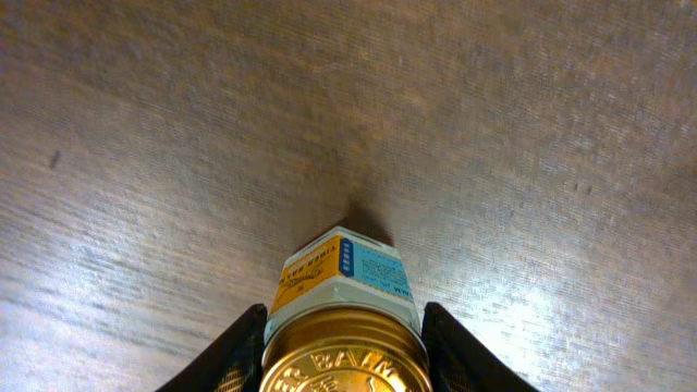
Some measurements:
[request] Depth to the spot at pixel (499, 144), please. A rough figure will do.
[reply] 11 cm.
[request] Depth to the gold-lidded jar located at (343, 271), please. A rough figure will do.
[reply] 9 cm.
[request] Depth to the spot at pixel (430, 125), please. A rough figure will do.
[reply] 11 cm.
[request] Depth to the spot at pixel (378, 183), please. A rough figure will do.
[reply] 12 cm.
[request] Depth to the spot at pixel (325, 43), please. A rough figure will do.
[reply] 10 cm.
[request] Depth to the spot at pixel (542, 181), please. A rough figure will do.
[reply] 12 cm.
